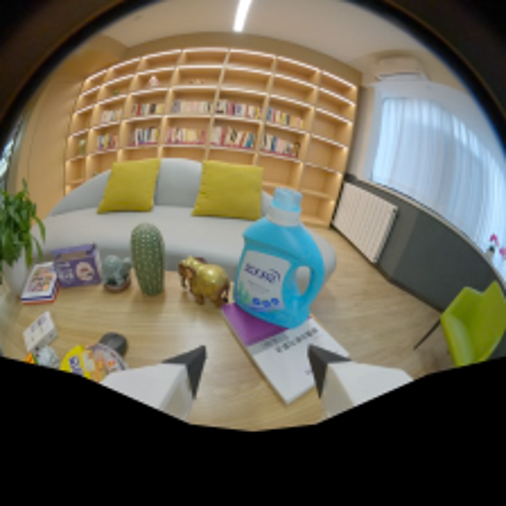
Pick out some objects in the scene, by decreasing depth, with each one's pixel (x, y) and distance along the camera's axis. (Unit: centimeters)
1. yellow pillow: [227, 188]; 113.3 cm
2. yellow pillow: [132, 184]; 102.1 cm
3. gray sofa: [102, 240]; 72.4 cm
4. gold elephant figurine: [206, 281]; 42.8 cm
5. small teal elephant figurine: [114, 269]; 41.8 cm
6. blue detergent bottle: [265, 285]; 39.0 cm
7. green cactus decoration: [147, 247]; 38.1 cm
8. white and purple book: [278, 353]; 35.9 cm
9. black computer mouse: [111, 339]; 28.6 cm

